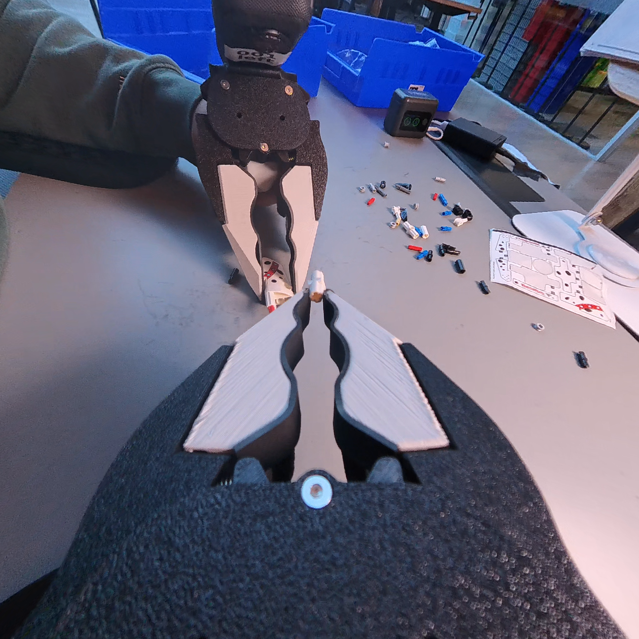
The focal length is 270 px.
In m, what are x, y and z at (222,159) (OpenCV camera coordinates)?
(-0.070, -0.114, 0.192)

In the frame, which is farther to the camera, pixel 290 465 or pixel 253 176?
pixel 253 176

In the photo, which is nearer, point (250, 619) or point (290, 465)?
point (250, 619)

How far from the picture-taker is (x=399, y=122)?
0.470 meters

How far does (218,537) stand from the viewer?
4.6 centimetres

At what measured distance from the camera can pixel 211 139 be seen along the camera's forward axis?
0.617ft

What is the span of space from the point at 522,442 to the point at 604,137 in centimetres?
502.8

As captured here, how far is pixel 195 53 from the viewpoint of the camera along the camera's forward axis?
0.484 meters

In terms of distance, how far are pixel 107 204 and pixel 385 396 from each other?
12.72 inches

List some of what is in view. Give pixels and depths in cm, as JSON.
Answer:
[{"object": "grey table", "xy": [104, 294], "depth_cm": 20.6}, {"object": "white plastic connector", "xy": [316, 285], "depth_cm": 13.9}]

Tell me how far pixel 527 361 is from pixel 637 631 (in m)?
0.161

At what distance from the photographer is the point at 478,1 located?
4073 mm

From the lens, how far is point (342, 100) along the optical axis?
55.9 centimetres

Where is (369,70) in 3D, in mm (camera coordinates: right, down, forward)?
(92, -459, 495)

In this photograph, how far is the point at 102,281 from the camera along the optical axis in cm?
21.2

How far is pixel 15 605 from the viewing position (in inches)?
4.17

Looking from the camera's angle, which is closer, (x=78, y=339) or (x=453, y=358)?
(x=78, y=339)

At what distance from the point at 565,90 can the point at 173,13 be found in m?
5.142
